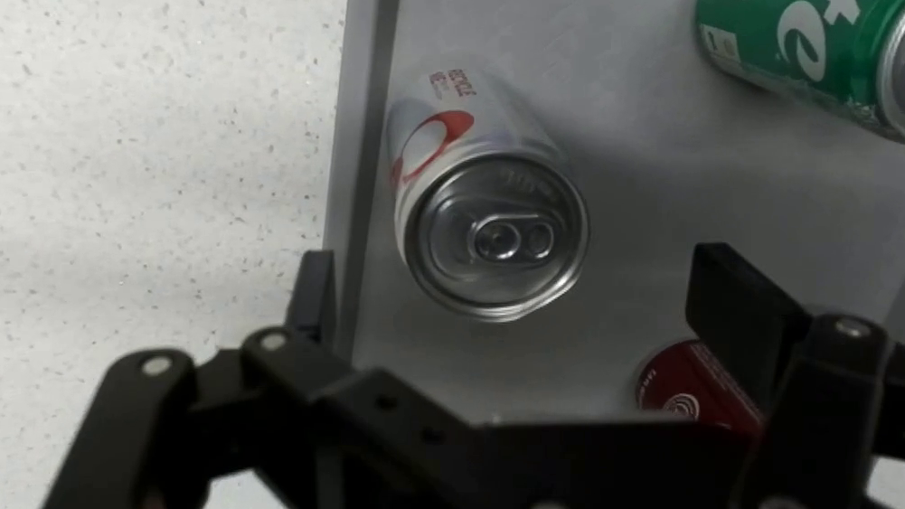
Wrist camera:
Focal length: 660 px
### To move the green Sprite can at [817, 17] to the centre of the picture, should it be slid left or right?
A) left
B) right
A) left

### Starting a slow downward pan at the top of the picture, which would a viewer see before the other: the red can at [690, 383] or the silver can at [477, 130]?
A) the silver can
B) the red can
A) the silver can

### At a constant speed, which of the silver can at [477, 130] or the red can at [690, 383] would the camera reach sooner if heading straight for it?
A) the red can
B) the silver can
B) the silver can

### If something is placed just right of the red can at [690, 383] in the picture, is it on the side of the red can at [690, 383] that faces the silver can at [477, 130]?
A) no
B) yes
A) no

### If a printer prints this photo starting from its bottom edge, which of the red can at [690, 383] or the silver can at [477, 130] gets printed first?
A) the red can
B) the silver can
A) the red can

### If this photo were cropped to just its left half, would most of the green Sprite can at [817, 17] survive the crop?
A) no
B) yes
A) no

